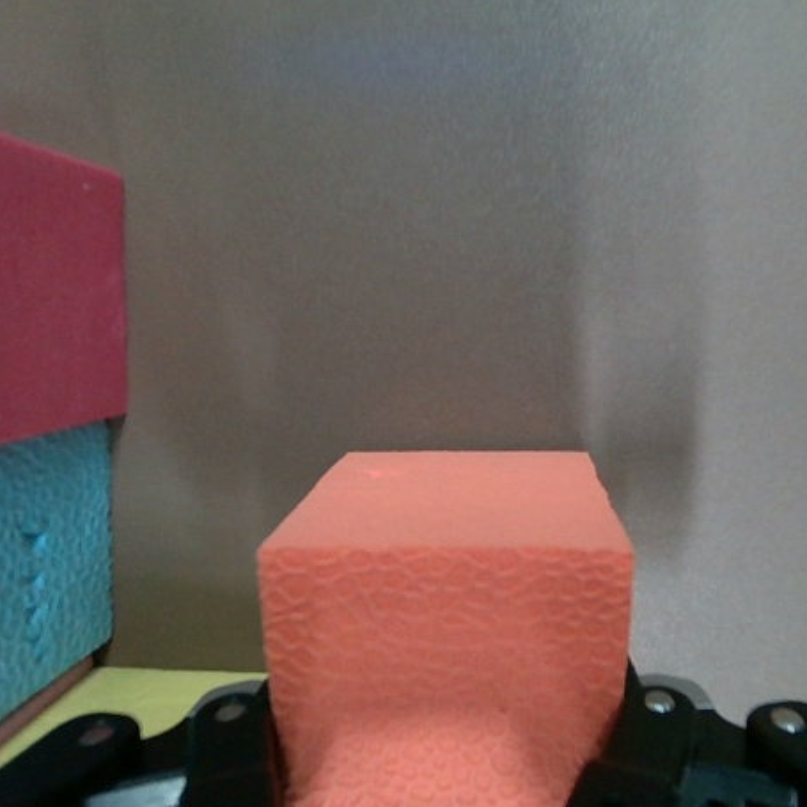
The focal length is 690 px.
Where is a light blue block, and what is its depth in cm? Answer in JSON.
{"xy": [25, 607], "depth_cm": 14.6}
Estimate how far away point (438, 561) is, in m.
0.103
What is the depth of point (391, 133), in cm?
16.6
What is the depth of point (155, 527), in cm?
17.6
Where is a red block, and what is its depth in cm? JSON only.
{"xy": [29, 217], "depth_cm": 13.8}
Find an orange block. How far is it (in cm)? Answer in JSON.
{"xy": [446, 589], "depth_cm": 10.4}
